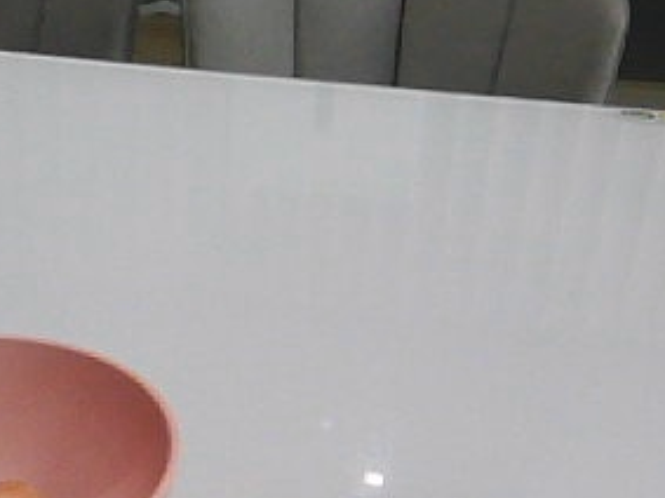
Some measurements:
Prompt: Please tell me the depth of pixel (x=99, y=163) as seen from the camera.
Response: 71.9 centimetres

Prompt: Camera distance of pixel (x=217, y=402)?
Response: 48.1 centimetres

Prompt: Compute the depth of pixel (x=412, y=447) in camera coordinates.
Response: 46.3 centimetres

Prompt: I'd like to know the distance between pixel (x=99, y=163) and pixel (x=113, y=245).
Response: 12.0 centimetres

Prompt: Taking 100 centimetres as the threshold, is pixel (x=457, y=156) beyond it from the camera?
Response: no

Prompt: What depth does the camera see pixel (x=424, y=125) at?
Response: 83.8 centimetres

